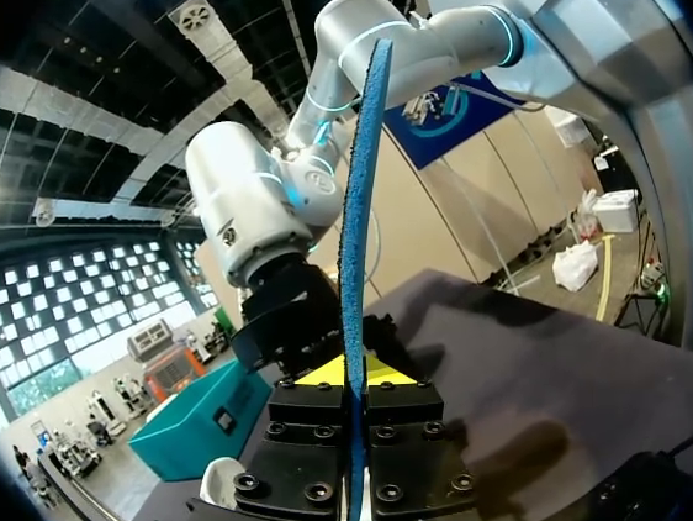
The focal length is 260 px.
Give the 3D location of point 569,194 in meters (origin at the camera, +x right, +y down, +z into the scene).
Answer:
(2.241, -0.663, 1.855)

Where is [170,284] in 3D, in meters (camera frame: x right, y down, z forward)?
(-5.535, 0.769, 6.839)

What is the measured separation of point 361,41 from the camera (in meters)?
0.243

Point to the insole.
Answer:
[361,240]

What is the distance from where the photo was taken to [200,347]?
6338 millimetres

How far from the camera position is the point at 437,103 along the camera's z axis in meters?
1.492

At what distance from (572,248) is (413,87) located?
1743 millimetres

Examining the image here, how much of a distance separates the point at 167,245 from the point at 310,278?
904.6 cm

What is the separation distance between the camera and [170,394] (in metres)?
2.214

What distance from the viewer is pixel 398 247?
2.097m

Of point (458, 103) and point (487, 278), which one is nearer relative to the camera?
point (458, 103)

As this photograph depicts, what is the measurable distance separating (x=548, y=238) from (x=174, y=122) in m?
6.403

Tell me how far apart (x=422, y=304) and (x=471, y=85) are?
5.132ft

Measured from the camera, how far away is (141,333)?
227.6cm

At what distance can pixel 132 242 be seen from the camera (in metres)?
6.175

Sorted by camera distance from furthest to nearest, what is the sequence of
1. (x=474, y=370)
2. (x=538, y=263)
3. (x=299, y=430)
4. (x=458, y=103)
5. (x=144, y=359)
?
1. (x=144, y=359)
2. (x=538, y=263)
3. (x=458, y=103)
4. (x=474, y=370)
5. (x=299, y=430)

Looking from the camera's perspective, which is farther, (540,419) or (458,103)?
(458,103)

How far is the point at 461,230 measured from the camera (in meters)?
2.010
